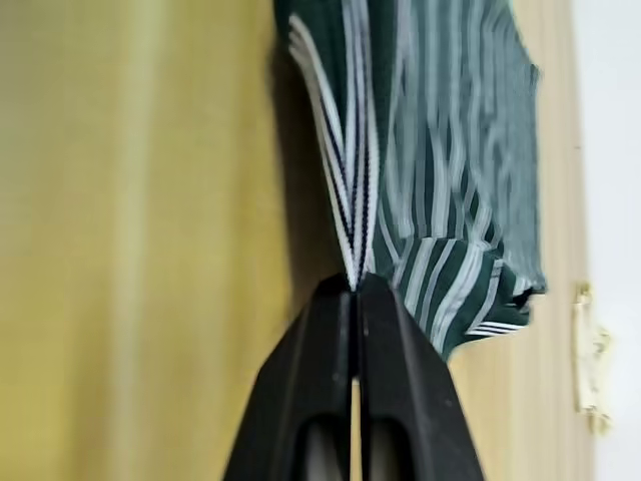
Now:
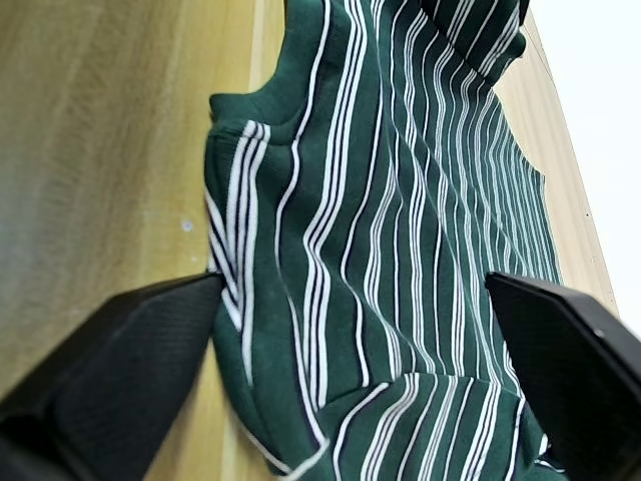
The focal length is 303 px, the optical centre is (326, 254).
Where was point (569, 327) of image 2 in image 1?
on the gripper
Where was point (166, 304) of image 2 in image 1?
on the gripper
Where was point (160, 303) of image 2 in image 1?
on the gripper
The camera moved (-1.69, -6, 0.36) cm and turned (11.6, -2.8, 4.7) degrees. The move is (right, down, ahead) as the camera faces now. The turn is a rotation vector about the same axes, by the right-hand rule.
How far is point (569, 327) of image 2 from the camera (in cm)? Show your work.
Match in image 1: it moves with the camera, so can't triangulate
Depth ≈ 6.1 cm
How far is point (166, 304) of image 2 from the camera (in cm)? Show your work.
Match in image 1: it moves with the camera, so can't triangulate
Depth ≈ 6.5 cm
